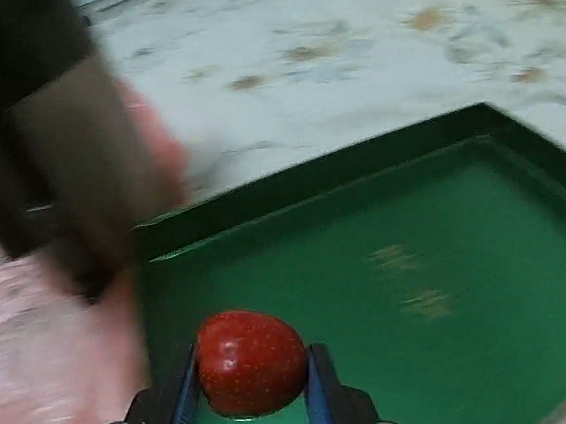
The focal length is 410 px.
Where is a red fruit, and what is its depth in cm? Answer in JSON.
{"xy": [250, 363], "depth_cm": 9.9}
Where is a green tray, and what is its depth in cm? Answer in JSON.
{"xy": [514, 229], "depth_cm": 22.2}
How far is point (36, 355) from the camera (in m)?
0.250
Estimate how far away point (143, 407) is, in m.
0.083
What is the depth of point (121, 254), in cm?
28.8
